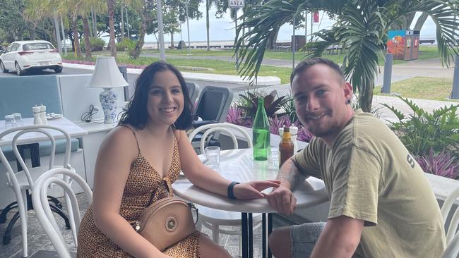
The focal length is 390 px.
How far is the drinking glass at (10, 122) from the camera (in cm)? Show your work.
Opposite edges: (10, 114), (10, 128)
Physical size ≈ 11.3 cm
Apparent size = 128 - 114 = 14 px
Distance from the camera = focal length · physical size / apparent size = 390 · 11.3 / 14 = 314.8 cm
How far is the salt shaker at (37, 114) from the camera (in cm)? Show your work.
Opposite edges: (36, 105), (38, 124)
Physical size ≈ 15.3 cm
Apparent size = √((38 - 36)² + (124 - 105)²) = 19 px
Distance from the camera = focal length · physical size / apparent size = 390 · 15.3 / 19 = 314.1 cm
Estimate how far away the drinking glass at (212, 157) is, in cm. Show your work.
Opposite edges: (216, 146), (214, 170)
Physical size ≈ 12.4 cm
Apparent size = √((216 - 214)² + (170 - 146)²) = 24 px
Distance from the camera = focal length · physical size / apparent size = 390 · 12.4 / 24 = 201.5 cm
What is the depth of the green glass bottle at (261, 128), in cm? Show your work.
Opposite edges: (261, 96), (261, 161)
Physical size ≈ 34.3 cm
Apparent size = 161 - 96 = 65 px
Distance from the camera = focal length · physical size / apparent size = 390 · 34.3 / 65 = 205.8 cm
